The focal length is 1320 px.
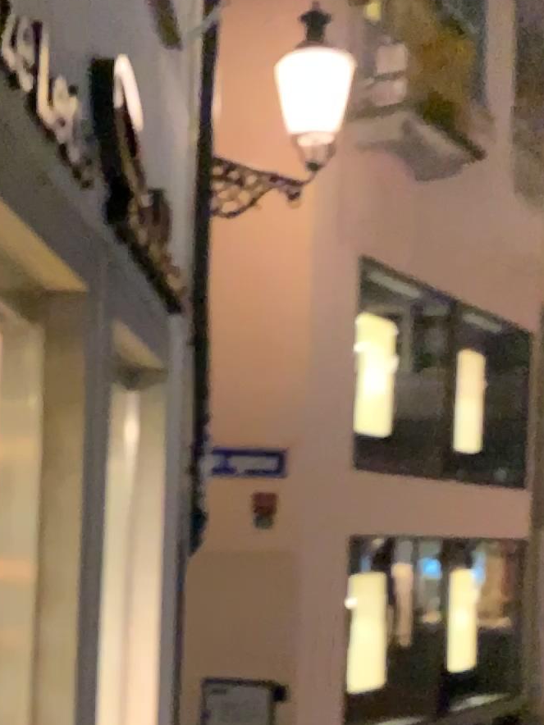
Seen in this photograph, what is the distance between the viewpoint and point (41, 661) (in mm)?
4124

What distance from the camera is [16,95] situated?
290 centimetres

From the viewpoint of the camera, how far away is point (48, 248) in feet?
11.3

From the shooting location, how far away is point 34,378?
4.05 meters

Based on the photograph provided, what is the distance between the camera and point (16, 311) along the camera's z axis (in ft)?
13.3

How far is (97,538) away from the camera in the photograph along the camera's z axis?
163 inches

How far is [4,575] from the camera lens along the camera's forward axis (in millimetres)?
4058
